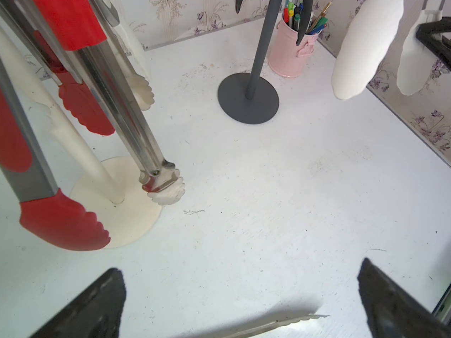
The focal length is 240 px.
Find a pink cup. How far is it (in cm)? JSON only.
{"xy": [288, 57], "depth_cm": 54.8}
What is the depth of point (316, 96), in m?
0.58
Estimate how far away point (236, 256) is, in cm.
37.3
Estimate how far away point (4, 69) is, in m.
0.10
